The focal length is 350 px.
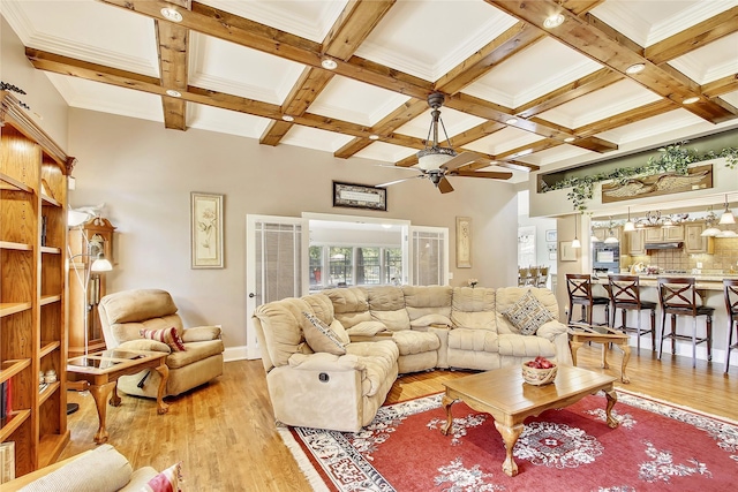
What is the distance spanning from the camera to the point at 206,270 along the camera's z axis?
479 centimetres

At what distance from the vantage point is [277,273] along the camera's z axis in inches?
203

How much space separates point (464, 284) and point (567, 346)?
3178 millimetres

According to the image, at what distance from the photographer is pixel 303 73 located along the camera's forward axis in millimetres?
3312

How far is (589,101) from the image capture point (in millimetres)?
4203

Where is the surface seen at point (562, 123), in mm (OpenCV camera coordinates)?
(2568, -1625, 4699)

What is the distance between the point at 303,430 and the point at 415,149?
426 cm

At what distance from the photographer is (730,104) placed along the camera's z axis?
4.09 meters

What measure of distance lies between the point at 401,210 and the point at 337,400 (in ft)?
13.8

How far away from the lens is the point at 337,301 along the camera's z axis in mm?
4359

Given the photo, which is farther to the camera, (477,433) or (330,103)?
(330,103)

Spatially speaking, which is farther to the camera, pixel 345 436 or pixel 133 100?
pixel 133 100

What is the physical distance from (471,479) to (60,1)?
431 cm

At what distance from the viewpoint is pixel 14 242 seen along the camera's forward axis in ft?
6.66

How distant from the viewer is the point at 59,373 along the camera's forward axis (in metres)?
2.56

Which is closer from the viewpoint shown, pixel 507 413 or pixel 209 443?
pixel 507 413

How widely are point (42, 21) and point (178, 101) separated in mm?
1195

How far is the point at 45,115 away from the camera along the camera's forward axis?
343cm

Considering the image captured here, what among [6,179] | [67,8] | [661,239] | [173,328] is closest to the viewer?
[6,179]

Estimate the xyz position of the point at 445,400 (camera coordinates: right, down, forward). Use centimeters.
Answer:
(59, 118, 270)

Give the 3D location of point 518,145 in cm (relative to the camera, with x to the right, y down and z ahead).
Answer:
(239, -161, 566)

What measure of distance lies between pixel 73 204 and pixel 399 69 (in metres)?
3.91

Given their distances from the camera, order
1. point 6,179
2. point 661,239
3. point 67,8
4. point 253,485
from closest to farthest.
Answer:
point 6,179 → point 253,485 → point 67,8 → point 661,239
